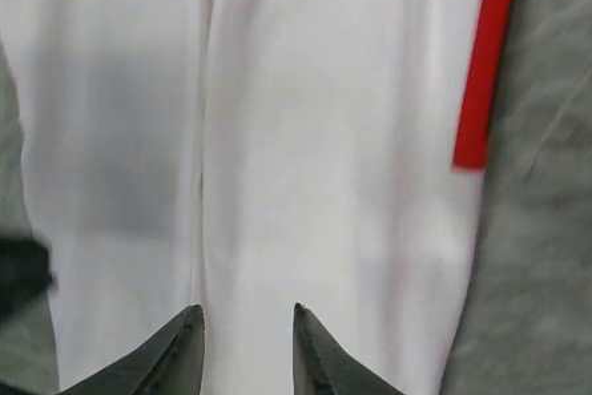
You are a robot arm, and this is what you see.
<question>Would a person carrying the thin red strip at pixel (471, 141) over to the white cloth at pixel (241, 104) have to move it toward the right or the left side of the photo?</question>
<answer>left</answer>
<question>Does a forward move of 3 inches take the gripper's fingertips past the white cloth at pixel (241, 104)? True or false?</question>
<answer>false</answer>
